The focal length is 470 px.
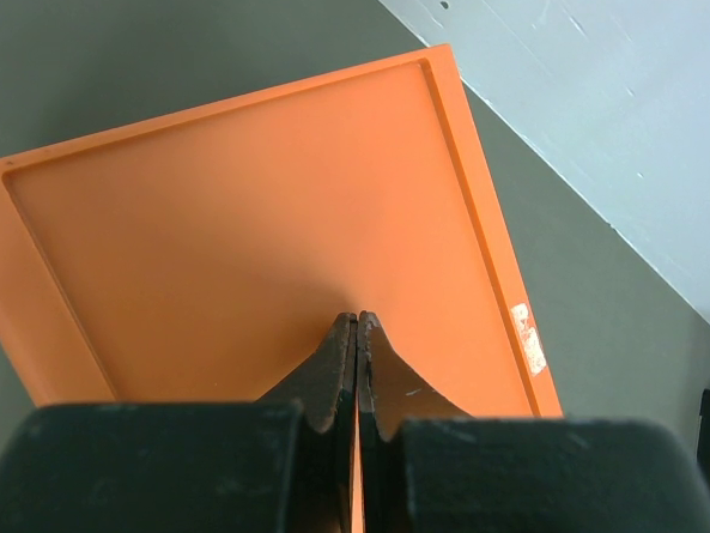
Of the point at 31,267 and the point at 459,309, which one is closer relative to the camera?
the point at 31,267

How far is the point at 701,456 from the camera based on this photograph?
0.566m

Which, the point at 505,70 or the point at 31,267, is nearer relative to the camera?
the point at 31,267

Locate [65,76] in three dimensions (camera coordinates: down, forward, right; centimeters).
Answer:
(-9.5, 23.0, -14.5)

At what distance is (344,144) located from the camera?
154mm

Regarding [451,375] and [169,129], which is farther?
[451,375]

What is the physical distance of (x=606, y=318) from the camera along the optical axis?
459 mm

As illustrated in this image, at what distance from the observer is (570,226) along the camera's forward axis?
16.84 inches

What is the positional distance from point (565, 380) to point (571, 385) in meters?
0.010

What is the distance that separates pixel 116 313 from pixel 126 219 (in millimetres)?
26

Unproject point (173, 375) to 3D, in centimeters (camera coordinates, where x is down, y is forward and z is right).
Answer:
(3.2, 13.6, -5.3)

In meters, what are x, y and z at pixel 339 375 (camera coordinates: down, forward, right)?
(0.022, 0.096, -0.003)

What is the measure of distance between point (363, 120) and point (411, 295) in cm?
6.2

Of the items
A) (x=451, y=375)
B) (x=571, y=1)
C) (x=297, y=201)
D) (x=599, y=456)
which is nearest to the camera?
(x=599, y=456)

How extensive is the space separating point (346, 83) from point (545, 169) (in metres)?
0.306

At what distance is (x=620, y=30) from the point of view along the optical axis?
0.277 meters

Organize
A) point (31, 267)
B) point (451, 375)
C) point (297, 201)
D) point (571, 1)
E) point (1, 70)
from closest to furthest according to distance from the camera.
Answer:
1. point (31, 267)
2. point (297, 201)
3. point (451, 375)
4. point (1, 70)
5. point (571, 1)

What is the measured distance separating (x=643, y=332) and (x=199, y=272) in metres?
0.506

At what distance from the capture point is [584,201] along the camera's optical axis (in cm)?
43.7

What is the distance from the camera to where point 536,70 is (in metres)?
0.326

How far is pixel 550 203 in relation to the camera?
0.413 m

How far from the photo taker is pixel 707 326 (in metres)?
0.564

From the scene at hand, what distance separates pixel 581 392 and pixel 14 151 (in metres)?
0.469
